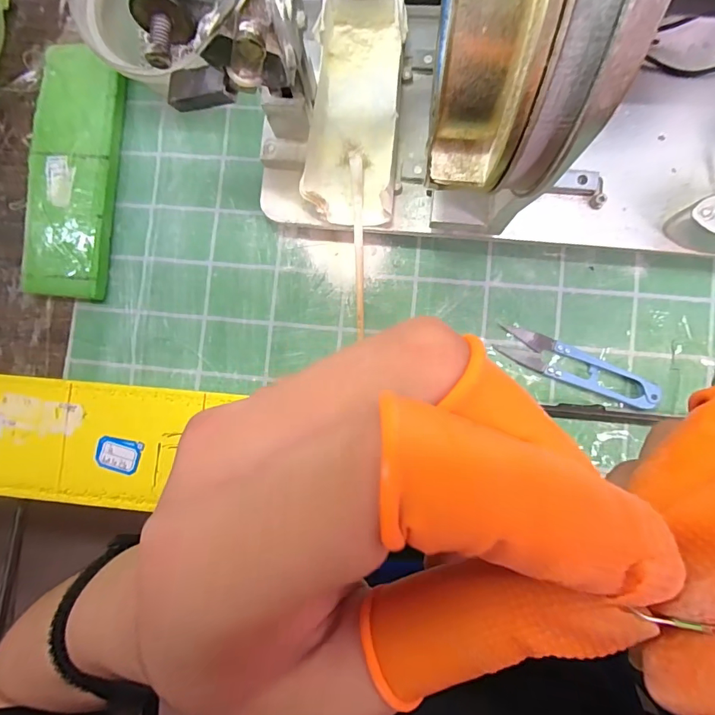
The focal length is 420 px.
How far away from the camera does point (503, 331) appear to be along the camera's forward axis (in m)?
0.281

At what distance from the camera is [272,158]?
26.5cm

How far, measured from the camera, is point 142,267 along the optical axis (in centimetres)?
29.8

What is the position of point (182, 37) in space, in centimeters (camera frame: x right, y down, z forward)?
(-7.4, -13.4, 17.6)

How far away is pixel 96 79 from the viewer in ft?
0.960

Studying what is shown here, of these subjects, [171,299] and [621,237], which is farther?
[171,299]

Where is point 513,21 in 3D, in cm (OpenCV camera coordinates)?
(4.1, -8.8, 11.0)

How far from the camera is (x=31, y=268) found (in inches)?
11.55

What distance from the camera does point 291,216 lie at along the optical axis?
273 millimetres

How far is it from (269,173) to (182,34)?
0.099 meters

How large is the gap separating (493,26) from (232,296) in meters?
0.226

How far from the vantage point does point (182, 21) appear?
173 millimetres

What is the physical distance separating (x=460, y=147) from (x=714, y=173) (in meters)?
0.216

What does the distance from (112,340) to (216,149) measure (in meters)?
0.154

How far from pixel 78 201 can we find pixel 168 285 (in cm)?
8.4

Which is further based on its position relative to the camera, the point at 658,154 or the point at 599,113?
the point at 658,154

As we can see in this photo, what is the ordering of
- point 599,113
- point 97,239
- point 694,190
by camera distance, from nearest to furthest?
point 599,113 → point 694,190 → point 97,239

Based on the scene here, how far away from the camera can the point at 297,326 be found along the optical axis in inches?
11.37

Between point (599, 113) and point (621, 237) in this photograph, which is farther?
point (621, 237)

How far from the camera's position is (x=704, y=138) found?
25.9 cm

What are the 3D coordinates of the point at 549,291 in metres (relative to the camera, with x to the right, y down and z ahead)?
(0.128, -0.044, 0.281)

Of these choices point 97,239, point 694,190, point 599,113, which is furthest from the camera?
point 97,239

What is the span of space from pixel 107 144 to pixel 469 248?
264 mm
